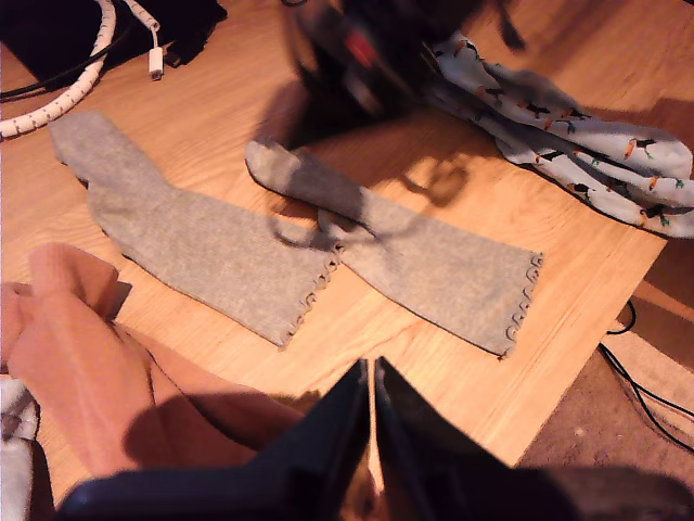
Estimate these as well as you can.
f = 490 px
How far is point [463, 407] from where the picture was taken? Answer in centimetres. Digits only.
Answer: 30.2
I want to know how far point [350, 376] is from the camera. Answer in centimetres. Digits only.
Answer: 12.0
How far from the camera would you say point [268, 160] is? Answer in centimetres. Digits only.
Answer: 37.6
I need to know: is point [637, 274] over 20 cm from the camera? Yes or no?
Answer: yes
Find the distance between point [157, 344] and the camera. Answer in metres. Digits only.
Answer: 0.302
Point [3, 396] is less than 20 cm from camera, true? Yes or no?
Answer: no
